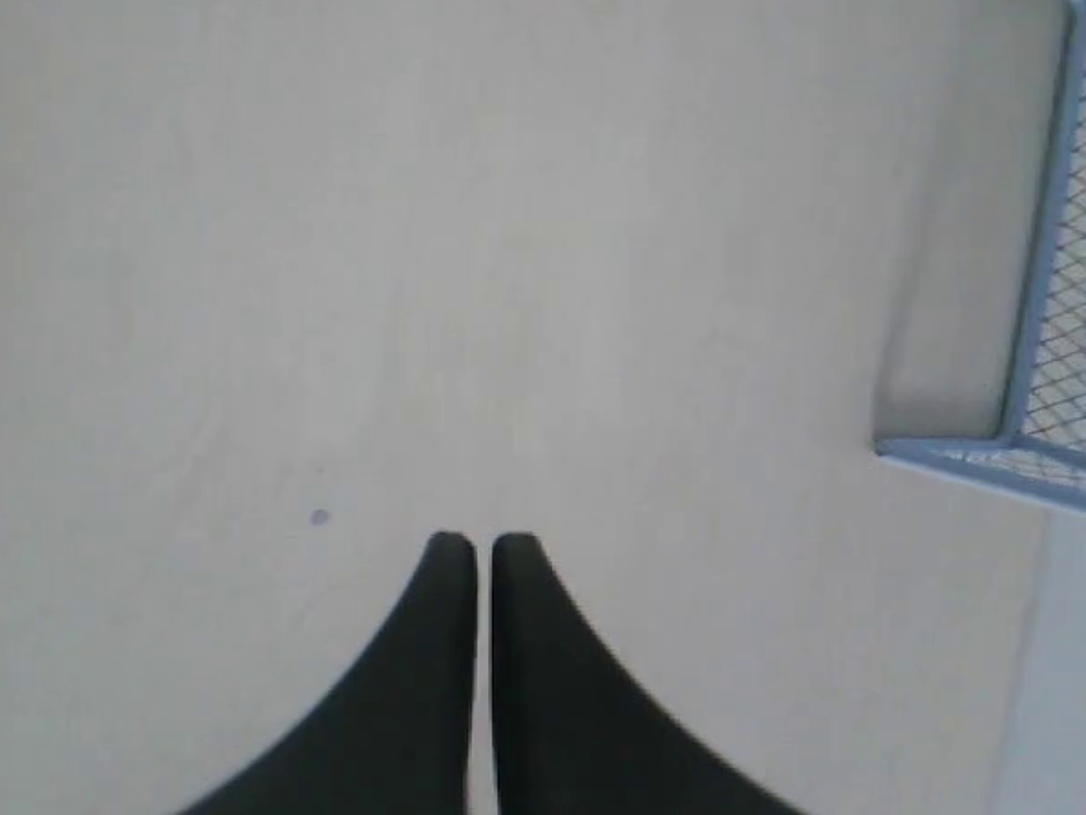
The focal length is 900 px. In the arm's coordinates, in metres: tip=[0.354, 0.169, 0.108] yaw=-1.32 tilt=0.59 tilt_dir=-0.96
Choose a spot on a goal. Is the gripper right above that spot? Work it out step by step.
Goal: pixel (1057, 380)
Spot straight below the gripper: (236, 423)
Offset right in the image ≈ 0.349 m
Offset up in the image ≈ -0.013 m (as if seen from straight overhead; perspective puts the point's pixel above the landing spot)
Image right, in the arm's axes = (cos(yaw), sin(yaw)) = (cos(-1.32), sin(-1.32)) = (0.248, -0.969)
Image up, in the arm's axes = (-sin(yaw), cos(yaw)) = (0.969, 0.248)
Move = offset right · image right + offset up · image up = 0.349 · (0.248, -0.969) + (-0.013) · (0.969, 0.248) = (0.074, -0.341) m
Target = tip + move = (0.354, 0.169) + (0.074, -0.341) = (0.428, -0.172) m
Length of the move = √(0.074² + (-0.341)²) = 0.349 m
Lined up (within 0.02 m)? 0.349 ≥ 0.02, so no
